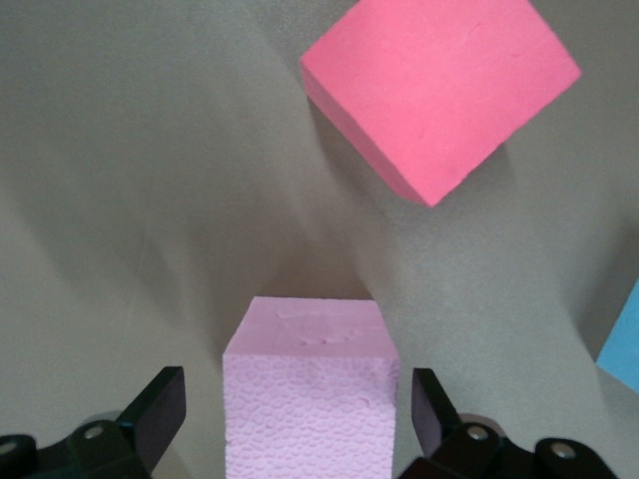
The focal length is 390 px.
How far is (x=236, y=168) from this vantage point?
17.7 cm

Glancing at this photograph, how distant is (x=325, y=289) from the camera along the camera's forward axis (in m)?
0.189

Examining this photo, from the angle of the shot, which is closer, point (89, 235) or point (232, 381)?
point (232, 381)

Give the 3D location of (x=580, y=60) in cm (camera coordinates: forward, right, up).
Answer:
(16.9, 11.3, 8.1)

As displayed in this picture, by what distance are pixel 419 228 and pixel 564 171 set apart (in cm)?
7.1

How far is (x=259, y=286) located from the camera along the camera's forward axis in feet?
0.618

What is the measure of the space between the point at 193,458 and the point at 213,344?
68 mm

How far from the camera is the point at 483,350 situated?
0.195m

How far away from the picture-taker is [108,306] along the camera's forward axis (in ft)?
0.624

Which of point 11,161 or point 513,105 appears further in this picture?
point 11,161

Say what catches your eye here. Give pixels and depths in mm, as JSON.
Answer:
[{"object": "pink cube", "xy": [309, 384], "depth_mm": 131}]

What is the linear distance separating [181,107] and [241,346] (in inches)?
4.30

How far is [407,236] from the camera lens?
184mm

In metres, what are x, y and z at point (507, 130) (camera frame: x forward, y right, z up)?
(0.117, 0.056, 0.035)

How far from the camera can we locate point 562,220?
0.182 metres

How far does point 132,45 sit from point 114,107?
0.091 ft

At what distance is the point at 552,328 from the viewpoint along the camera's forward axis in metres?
0.193

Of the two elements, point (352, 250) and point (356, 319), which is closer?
point (356, 319)
